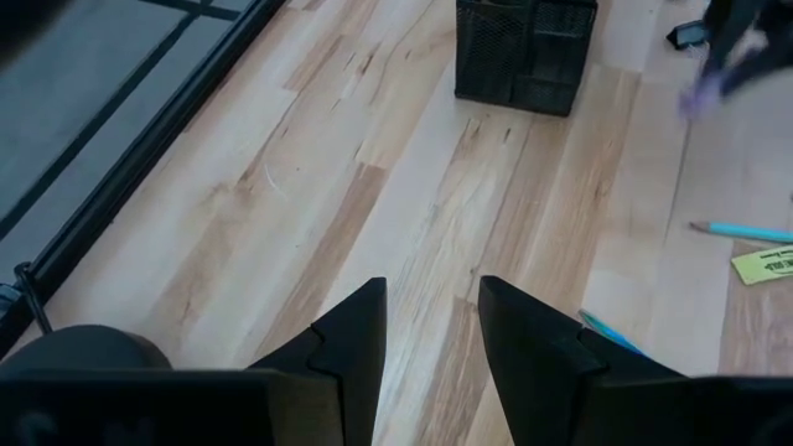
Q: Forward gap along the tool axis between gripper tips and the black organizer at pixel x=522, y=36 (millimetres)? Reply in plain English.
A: The forward offset of the black organizer at pixel x=522, y=36 from the gripper's fingertips along the gripper's axis is 241 millimetres.
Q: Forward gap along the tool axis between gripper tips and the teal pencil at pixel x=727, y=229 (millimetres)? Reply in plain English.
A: The forward offset of the teal pencil at pixel x=727, y=229 from the gripper's fingertips along the gripper's axis is 180 millimetres.
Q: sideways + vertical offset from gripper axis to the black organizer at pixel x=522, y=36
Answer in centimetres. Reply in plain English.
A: The in-plane displacement from the gripper axis to the black organizer at pixel x=522, y=36 amounts to 8.3 centimetres to the right and 8.8 centimetres up.
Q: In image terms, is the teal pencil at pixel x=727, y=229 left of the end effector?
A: no
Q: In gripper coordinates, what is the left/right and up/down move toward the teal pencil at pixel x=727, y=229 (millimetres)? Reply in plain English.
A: To center the teal pencil at pixel x=727, y=229 on the tool axis, the gripper moves 232 millimetres to the right and 47 millimetres down.
